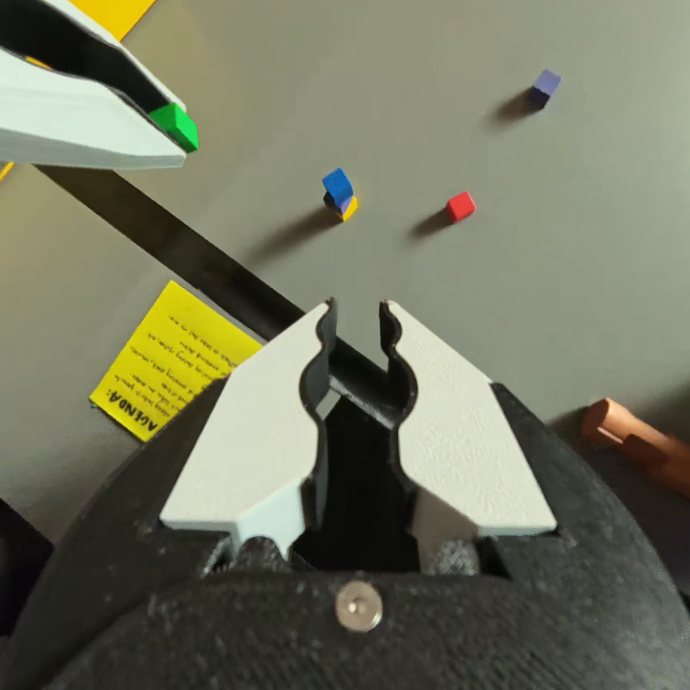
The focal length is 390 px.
Question: How far into the scene is the spot at pixel (457, 77), counting from the camera, in meters?
Answer: 0.195

Question: Please report the distance between the lens and the spot at pixel (594, 191). [meters]
Answer: 0.185

Question: How far is the spot at pixel (668, 243) away from the spot at pixel (166, 163), in meters?
Answer: 0.219

Question: distance camera the spot at pixel (81, 129)
[meters]
Answer: 0.097

Question: The spot at pixel (166, 163) or the spot at pixel (668, 243): which one is farther away from the camera?
Answer: spot at pixel (668, 243)

